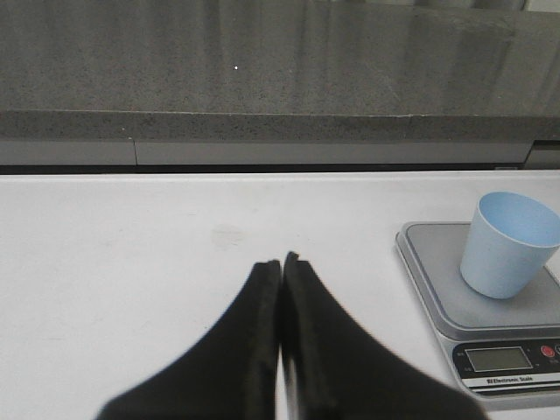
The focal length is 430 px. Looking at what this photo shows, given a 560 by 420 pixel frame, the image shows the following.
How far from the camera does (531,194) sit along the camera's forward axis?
617 millimetres

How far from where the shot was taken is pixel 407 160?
0.641m

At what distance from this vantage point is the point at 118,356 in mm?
377

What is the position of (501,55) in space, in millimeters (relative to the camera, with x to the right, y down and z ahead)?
(412, -252, 807)

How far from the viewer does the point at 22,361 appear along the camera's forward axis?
1.201 feet

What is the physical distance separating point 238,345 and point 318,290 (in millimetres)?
30

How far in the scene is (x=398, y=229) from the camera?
21.19 inches

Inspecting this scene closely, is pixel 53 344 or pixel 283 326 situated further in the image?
pixel 53 344

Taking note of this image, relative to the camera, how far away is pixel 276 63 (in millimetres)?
699

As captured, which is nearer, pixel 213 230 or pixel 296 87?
pixel 213 230

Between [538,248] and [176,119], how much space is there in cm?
41.8

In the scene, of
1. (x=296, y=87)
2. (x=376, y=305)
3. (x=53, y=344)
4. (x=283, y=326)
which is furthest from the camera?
(x=296, y=87)

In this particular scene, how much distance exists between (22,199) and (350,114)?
0.428 meters

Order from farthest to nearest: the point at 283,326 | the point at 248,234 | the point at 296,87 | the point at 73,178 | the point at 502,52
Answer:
the point at 502,52
the point at 296,87
the point at 73,178
the point at 248,234
the point at 283,326

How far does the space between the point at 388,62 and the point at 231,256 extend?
0.458m

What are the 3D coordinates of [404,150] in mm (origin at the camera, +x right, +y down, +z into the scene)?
(181, -58, 630)

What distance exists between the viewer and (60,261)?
1.505 feet

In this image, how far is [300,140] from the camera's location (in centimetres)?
58.7

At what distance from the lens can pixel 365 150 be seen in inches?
24.44

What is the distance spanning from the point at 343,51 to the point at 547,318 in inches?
21.07

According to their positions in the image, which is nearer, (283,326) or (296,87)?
(283,326)

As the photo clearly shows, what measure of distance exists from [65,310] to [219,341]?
39.4 centimetres

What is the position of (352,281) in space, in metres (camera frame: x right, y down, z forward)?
(0.077, 0.098, 0.465)
